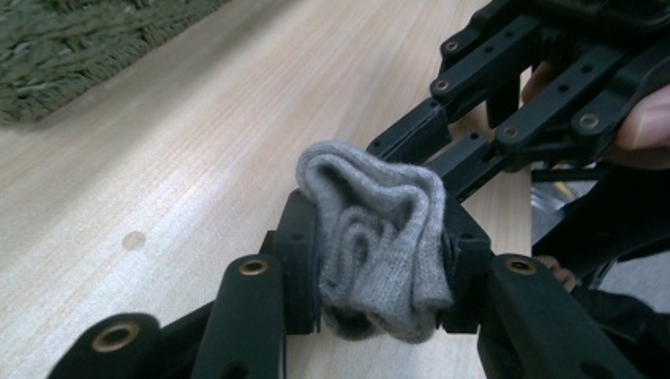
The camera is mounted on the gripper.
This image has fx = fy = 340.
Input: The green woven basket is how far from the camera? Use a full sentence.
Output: The z-distance from the camera to the green woven basket is 0.105 meters.
